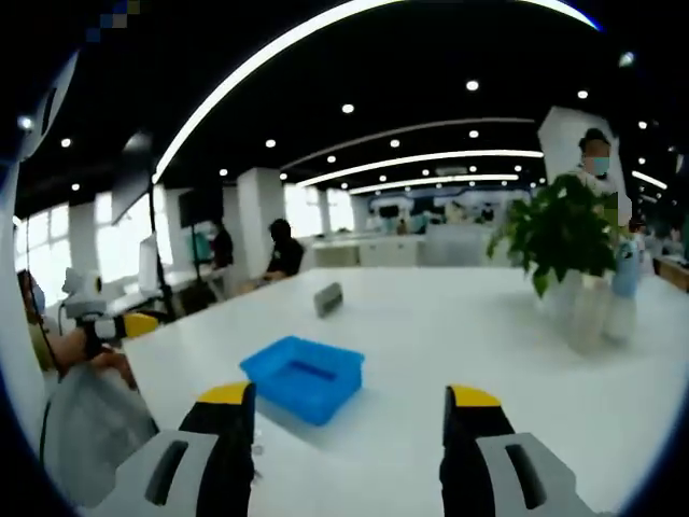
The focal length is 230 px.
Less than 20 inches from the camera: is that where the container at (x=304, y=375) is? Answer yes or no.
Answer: Yes
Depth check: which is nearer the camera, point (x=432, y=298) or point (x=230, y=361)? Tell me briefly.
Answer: Point (x=230, y=361), it seems.
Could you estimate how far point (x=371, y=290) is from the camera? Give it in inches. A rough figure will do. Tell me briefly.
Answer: Roughly 32 inches.
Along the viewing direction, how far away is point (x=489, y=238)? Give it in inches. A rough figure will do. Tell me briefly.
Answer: Estimated at 55 inches.
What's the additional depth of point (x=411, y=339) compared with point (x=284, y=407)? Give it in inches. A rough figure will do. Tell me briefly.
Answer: 6 inches more distance.
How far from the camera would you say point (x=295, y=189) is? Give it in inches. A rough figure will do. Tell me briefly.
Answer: It's about 200 inches away.
